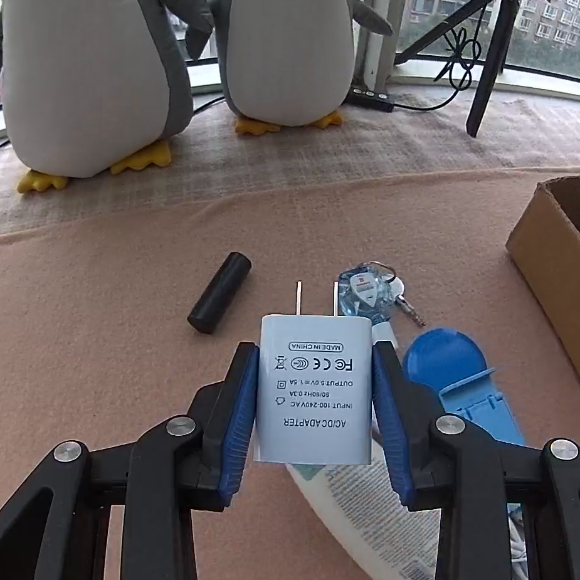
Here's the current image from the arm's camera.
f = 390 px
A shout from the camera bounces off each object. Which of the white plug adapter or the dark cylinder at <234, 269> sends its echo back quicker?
the white plug adapter
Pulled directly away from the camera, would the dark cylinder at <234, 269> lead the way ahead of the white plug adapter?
yes
